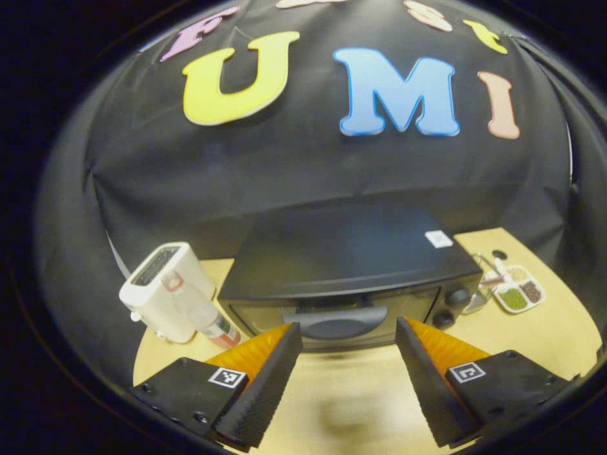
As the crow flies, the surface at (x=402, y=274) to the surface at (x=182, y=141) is 67.3 centimeters.
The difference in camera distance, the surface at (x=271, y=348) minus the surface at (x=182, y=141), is -39.8 centimeters.
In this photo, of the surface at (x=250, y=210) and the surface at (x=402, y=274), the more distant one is the surface at (x=250, y=210).
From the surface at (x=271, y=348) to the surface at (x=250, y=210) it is 54.4 centimeters.
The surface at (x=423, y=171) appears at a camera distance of 50.8 centimeters.
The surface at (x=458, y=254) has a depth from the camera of 20.8 centimeters.
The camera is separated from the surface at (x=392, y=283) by 19.5 centimeters.
